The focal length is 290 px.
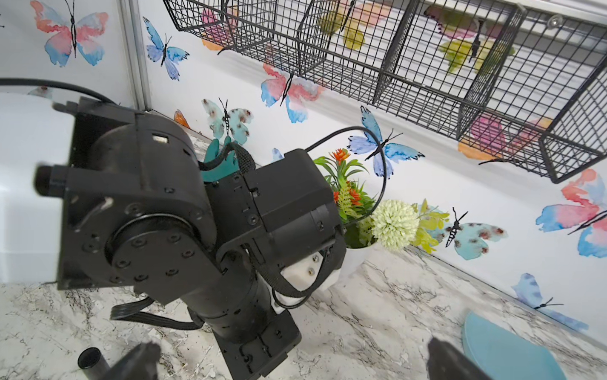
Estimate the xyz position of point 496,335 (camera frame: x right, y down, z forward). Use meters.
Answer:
(0.308, 0.219, 0.477)

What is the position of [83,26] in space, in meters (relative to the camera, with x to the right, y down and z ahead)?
(-0.470, -0.323, 0.584)

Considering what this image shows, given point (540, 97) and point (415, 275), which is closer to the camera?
point (540, 97)

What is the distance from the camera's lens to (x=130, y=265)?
0.362ft

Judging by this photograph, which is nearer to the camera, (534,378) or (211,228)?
(211,228)

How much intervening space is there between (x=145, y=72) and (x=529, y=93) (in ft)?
2.62

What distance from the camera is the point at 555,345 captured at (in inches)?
19.63

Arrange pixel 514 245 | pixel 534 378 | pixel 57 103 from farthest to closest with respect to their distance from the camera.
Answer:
pixel 514 245 > pixel 534 378 > pixel 57 103

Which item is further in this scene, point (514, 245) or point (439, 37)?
point (514, 245)

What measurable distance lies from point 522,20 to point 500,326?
430 millimetres

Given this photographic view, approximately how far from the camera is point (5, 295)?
0.35 metres

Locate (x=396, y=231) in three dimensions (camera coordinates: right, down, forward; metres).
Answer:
(0.118, 0.050, 0.375)

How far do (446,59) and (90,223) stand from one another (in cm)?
49.2

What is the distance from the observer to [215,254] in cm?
15.2

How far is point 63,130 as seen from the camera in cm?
10.6

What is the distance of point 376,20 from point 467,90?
0.17 m

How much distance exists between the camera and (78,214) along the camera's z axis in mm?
93

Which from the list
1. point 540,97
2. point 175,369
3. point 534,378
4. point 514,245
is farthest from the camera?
point 514,245

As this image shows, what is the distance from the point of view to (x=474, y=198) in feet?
1.74

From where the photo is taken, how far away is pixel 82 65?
611mm

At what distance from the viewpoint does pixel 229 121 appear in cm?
68.7

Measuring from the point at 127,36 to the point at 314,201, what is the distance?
73.4cm

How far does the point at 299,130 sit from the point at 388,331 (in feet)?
1.28
